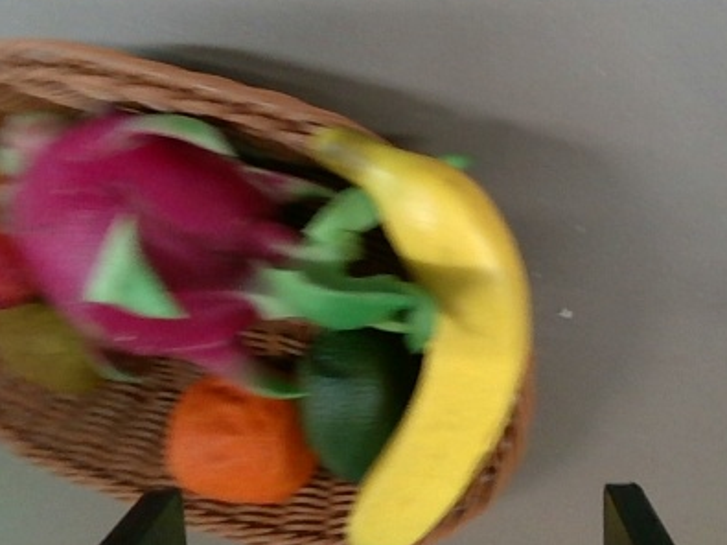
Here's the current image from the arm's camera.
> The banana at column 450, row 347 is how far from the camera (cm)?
26.3
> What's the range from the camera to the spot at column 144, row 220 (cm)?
28.5
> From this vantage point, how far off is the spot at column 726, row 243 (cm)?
31.8
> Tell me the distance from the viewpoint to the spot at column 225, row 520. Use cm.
39.8
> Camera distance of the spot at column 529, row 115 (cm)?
32.5
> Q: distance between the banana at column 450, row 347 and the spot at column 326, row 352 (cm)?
9.1
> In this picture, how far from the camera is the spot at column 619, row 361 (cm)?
35.9
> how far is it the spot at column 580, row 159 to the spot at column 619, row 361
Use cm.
10.9
